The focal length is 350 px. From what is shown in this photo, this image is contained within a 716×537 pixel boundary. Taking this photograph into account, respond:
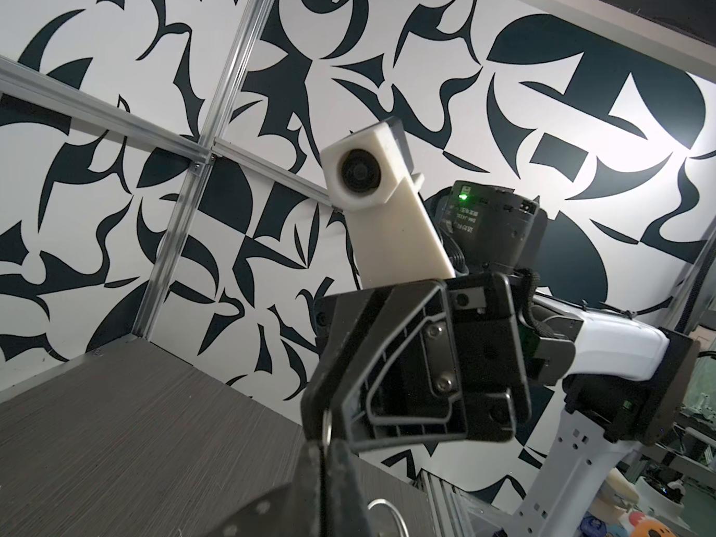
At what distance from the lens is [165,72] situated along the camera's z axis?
553mm

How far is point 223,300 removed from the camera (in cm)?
79.8

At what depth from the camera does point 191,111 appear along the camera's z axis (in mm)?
664

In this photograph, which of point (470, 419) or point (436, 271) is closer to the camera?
point (470, 419)

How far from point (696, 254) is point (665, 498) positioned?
823mm

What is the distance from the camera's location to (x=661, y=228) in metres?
0.77

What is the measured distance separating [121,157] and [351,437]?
0.63m

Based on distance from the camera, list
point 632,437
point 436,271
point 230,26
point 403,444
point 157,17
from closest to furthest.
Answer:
point 403,444, point 436,271, point 632,437, point 157,17, point 230,26

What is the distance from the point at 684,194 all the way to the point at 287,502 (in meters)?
0.97

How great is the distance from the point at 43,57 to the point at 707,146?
110.9 cm

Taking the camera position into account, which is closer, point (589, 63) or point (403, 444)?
point (403, 444)

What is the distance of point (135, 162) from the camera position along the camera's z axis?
0.57m

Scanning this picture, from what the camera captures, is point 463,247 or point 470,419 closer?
point 470,419

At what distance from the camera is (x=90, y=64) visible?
419 millimetres

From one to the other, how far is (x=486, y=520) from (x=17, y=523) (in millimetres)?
811

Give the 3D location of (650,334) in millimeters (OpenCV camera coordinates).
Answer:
(294, 63, 393)

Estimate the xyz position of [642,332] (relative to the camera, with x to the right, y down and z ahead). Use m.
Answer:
(0.281, 0.060, 0.386)

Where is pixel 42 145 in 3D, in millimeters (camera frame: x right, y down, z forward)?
(-405, -147, 402)

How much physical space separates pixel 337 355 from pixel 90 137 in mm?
553

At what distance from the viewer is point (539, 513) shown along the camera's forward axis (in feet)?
1.55

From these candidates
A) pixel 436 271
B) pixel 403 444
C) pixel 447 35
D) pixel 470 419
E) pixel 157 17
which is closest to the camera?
pixel 403 444

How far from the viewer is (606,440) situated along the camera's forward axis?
43.5cm

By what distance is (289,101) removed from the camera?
29.46 inches
